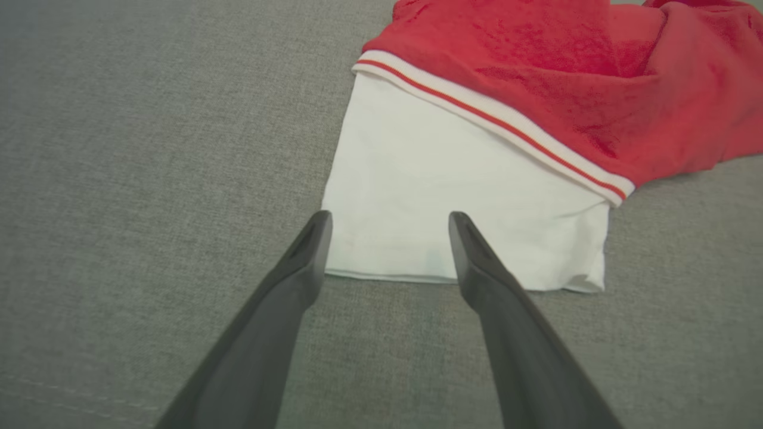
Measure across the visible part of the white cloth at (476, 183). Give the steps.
Physical size ≈ 12.9 cm
Edge pixels: (331, 172), (593, 192)
Size in pixels = √((593 - 331)² + (192 - 172)²) = 263 px
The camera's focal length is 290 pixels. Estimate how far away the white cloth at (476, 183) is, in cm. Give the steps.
Depth = focal length · physical size / size in pixels = 290 · 12.9 / 263 = 14.2 cm
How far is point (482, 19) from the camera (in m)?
0.19
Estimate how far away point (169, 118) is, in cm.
14.3
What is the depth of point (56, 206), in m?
0.12
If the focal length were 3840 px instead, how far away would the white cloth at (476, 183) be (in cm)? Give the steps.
Depth = focal length · physical size / size in pixels = 3840 · 12.9 / 263 = 188.3 cm
